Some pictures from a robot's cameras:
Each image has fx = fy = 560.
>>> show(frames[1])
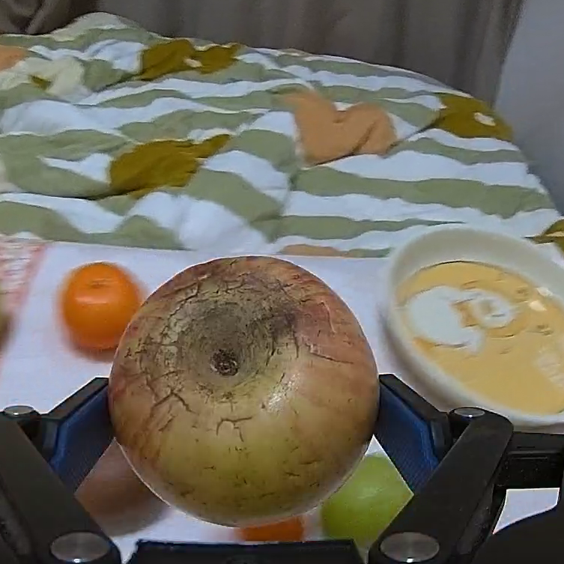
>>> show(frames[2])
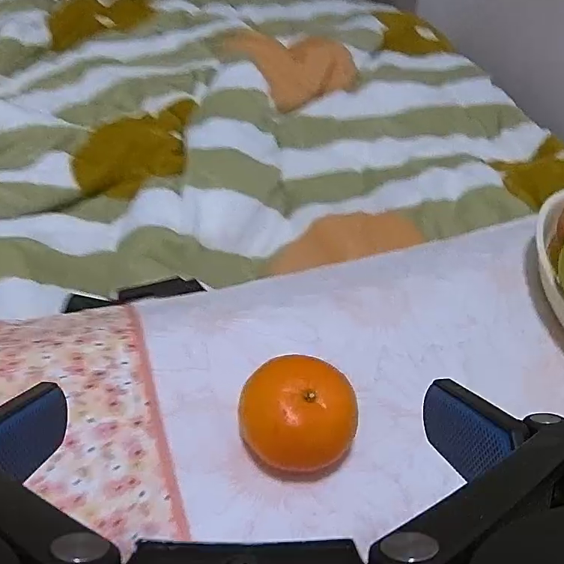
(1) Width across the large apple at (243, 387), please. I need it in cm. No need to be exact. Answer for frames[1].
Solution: Roughly 6 centimetres.
